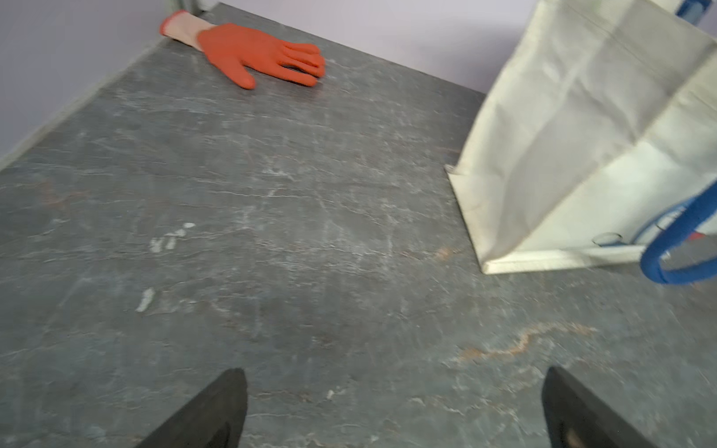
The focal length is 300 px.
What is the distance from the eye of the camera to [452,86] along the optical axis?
1.748 feet

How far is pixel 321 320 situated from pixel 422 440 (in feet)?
0.388

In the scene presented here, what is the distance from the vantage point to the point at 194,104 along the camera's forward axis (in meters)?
0.383

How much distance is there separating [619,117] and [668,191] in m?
0.081

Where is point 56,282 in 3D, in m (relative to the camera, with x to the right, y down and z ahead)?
(-0.230, 0.041, 0.251)

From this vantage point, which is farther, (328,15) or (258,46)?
(328,15)

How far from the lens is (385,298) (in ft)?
0.942

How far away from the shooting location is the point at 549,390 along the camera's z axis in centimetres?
8.7

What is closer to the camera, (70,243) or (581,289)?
(70,243)

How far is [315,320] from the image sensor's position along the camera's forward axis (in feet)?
0.874

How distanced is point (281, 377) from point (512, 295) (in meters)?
0.242

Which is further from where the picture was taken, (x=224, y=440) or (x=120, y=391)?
(x=120, y=391)

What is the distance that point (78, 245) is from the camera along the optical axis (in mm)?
269

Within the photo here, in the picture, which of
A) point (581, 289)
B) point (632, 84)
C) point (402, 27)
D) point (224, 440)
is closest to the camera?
point (224, 440)

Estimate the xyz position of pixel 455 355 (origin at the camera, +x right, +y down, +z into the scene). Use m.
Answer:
(0.090, 0.113, 0.269)

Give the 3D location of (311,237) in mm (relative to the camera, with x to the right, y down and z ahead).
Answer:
(-46, 12, 311)

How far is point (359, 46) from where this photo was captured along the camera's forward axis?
0.531 m

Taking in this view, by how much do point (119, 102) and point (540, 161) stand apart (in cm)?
46.1

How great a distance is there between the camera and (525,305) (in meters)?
0.309

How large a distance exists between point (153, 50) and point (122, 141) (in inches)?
6.62

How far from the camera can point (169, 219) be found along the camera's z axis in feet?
0.967

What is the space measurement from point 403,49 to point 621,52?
382 millimetres

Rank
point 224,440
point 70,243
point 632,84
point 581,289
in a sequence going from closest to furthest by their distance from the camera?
point 224,440 < point 632,84 < point 70,243 < point 581,289
